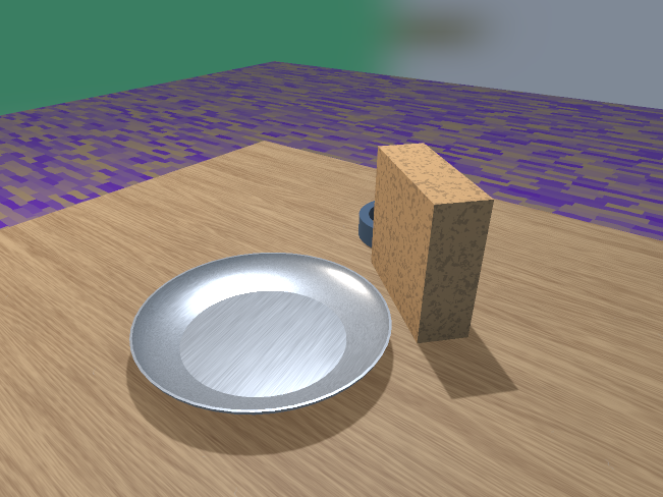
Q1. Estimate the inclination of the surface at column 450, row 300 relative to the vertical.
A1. 0 deg

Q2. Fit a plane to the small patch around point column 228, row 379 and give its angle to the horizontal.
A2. 0 deg

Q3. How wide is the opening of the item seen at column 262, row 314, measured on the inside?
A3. 7.9in

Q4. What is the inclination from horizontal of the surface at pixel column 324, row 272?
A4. 38 deg

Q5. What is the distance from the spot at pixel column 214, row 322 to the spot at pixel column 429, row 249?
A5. 7.5in

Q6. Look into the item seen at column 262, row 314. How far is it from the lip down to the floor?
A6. 0.9in

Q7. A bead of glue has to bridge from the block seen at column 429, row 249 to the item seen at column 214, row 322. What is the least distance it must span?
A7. 0.7in

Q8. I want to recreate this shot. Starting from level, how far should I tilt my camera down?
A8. 29 deg

